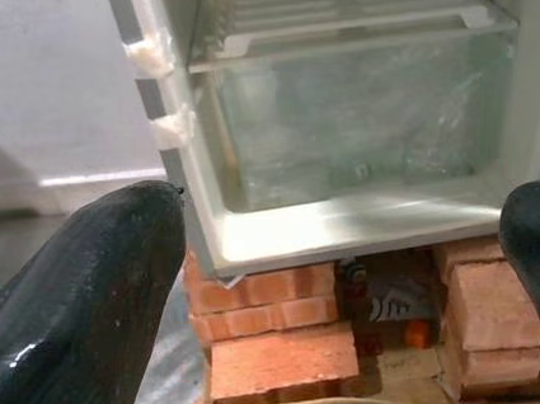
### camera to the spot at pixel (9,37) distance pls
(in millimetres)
923

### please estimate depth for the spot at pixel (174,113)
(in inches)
20.4

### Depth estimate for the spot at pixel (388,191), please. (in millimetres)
712

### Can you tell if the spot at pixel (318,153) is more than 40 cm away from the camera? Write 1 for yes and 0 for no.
1

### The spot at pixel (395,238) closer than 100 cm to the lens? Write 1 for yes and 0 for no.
1

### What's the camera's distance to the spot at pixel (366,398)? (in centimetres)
75.5

